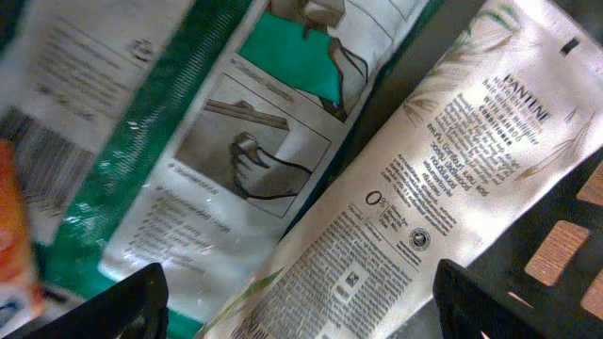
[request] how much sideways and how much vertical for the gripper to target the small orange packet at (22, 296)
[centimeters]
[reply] Roughly 10.7 cm left and 2.3 cm down.
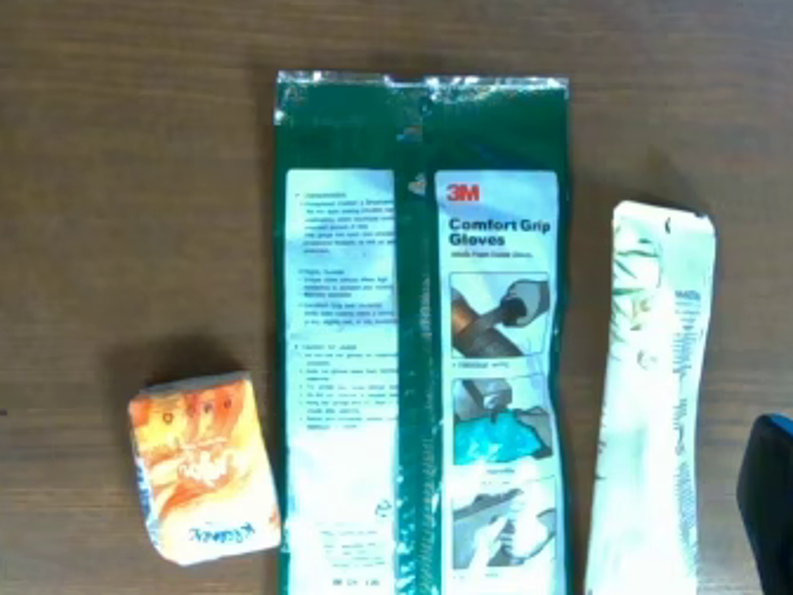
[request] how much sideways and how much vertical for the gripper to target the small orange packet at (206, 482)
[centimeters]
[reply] Roughly 6.9 cm left and 18.3 cm down.
